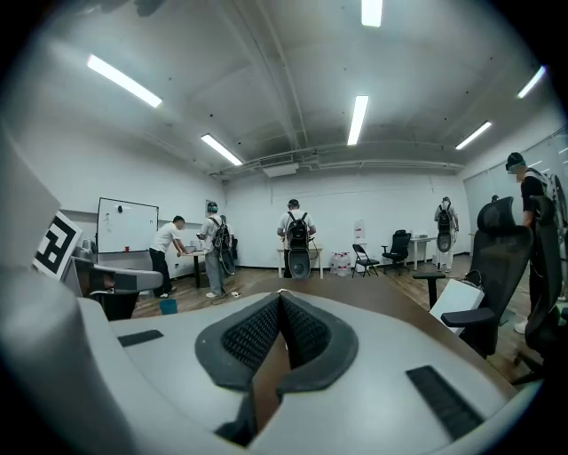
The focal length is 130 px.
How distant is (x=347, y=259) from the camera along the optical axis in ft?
9.790

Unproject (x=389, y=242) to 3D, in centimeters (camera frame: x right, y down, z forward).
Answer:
(280.1, 44.9, 295.0)

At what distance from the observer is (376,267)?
302.8 cm

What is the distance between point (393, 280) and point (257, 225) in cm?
378.3

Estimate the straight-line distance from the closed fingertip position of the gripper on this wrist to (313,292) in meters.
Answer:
0.639

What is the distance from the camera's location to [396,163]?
281.4 centimetres

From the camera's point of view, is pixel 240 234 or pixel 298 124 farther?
pixel 240 234

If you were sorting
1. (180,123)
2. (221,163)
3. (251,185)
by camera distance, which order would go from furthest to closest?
(251,185) > (221,163) > (180,123)

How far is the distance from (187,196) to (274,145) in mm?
2721

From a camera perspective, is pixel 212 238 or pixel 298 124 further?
pixel 298 124

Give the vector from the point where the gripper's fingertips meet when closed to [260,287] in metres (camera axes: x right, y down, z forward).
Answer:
(-0.119, 0.317, 0.643)

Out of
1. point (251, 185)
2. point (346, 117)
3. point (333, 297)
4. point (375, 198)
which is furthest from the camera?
point (251, 185)

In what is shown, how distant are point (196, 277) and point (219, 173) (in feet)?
9.498

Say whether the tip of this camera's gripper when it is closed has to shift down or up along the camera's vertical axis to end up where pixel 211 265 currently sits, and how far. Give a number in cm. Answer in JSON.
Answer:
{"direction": "down", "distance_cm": 65.7}

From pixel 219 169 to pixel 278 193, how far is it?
74.34 inches

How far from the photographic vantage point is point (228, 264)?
231.3cm

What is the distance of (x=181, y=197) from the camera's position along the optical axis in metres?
2.958

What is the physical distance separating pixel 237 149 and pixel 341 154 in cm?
291.2

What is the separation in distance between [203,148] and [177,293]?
345.7 cm

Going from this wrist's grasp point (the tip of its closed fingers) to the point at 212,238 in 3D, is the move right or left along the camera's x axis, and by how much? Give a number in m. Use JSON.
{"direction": "left", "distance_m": 1.181}

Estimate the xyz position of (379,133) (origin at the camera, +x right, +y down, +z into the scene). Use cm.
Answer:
(271.3, -253.7, 282.1)

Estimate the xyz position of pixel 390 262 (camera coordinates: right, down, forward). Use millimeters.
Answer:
(2819, 980, 2881)

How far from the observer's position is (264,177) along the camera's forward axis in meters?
4.240

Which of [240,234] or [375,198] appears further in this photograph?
[240,234]

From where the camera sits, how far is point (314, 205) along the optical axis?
367.5 centimetres

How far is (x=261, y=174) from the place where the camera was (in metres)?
4.277

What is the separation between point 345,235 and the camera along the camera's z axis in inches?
131.33
